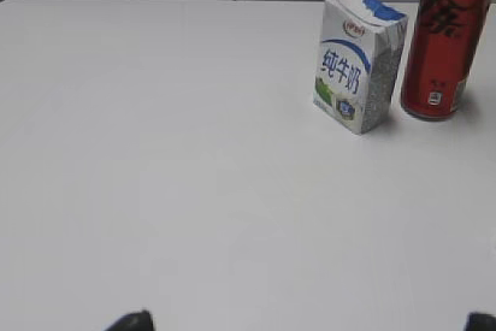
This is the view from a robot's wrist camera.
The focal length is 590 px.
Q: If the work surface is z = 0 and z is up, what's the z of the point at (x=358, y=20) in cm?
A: 10.4 centimetres
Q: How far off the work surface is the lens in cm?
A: 32.8 centimetres
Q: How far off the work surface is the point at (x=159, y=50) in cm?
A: 0.0 centimetres
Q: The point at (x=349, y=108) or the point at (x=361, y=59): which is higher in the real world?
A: the point at (x=361, y=59)
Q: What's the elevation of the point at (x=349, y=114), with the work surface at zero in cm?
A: 2.0 centimetres
